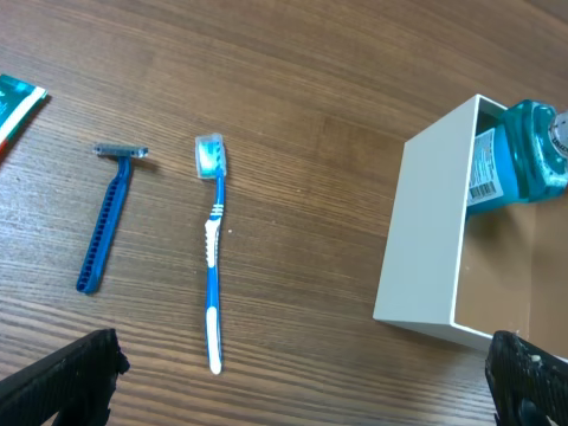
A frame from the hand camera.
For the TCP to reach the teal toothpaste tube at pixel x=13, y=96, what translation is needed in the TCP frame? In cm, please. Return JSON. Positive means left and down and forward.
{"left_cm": 21.3, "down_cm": -2.7, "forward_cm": 21.7}
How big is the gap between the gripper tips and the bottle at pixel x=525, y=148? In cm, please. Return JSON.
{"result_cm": 25.4}
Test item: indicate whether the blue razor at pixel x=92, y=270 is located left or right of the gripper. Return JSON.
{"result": "left"}
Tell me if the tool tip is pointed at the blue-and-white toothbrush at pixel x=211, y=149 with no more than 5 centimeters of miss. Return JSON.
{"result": false}
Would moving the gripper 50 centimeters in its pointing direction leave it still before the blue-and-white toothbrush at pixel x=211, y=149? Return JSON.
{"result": false}
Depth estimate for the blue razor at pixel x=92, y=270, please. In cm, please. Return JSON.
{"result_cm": 26.9}
